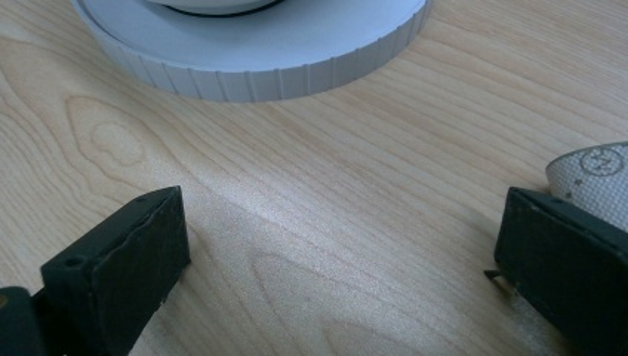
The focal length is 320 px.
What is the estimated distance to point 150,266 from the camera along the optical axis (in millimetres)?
65

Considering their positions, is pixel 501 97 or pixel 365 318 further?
pixel 501 97

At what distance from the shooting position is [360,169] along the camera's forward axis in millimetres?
108

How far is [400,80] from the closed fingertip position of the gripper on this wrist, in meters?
0.053

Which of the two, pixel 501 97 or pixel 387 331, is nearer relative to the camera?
pixel 387 331

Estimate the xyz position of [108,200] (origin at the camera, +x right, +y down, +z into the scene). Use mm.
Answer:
(-66, 8, 103)

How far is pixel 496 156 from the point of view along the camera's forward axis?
0.111 meters

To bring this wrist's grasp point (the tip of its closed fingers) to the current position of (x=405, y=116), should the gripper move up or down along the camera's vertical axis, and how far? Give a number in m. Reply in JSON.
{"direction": "up", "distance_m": 0.029}

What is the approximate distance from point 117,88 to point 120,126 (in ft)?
0.064

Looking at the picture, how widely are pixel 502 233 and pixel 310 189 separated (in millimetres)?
56

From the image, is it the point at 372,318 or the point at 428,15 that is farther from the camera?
the point at 428,15

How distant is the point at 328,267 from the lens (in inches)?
3.69

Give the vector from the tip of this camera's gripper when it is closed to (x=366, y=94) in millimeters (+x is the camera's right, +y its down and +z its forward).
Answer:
(12, -38, 11)

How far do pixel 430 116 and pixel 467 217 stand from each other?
0.130 feet

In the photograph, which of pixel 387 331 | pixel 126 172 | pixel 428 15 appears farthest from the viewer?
pixel 428 15

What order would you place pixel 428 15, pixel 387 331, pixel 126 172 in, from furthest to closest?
pixel 428 15 > pixel 126 172 > pixel 387 331

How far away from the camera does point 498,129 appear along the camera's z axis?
11.6 cm

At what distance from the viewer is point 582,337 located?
2.52 inches

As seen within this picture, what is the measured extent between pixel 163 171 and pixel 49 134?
0.047 m

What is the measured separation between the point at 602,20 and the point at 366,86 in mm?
115

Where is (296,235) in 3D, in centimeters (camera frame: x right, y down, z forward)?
(-0.5, 1.7, 9.8)

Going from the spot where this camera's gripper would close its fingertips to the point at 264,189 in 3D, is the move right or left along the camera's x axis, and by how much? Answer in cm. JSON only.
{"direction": "left", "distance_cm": 2.5}

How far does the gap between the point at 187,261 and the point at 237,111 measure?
0.056 meters

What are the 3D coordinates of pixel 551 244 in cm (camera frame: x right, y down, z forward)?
(5.1, 1.4, 6.8)

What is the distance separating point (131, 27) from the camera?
123 millimetres

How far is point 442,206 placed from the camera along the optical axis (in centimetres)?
10.2

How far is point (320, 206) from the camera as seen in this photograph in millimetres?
102
